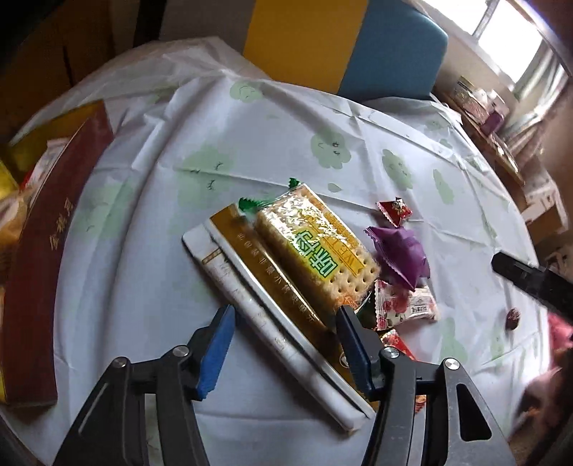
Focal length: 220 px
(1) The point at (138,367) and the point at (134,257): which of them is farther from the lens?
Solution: The farther one is the point at (134,257).
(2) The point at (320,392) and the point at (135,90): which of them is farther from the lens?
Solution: The farther one is the point at (135,90).
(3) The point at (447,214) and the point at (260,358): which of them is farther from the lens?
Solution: The farther one is the point at (447,214).
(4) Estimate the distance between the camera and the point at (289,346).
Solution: Close to 11.6 cm.
